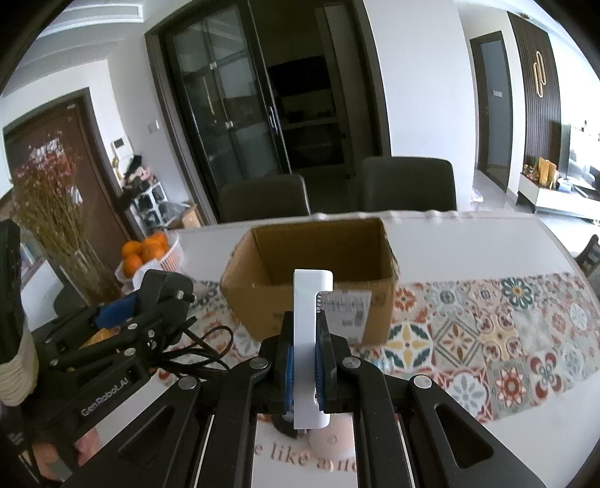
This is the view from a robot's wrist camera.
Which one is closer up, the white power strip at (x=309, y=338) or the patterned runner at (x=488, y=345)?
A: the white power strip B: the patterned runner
A: the white power strip
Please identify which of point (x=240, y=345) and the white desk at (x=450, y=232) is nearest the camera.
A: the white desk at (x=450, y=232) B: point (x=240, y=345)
B: point (x=240, y=345)
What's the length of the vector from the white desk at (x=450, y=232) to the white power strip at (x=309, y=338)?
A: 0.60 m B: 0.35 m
A: 0.60 m
